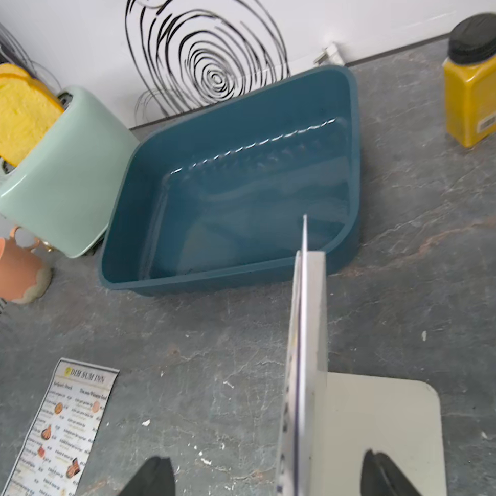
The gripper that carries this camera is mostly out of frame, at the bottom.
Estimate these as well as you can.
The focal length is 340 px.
gripper has to go right for the yellow jar?

Yes.

left or right to line up w/ the menu holder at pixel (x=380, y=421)?

Right.

Quick one: in the hand's frame, is the yellow jar up or down from the tool line, and how far?

Up: 8.0cm.

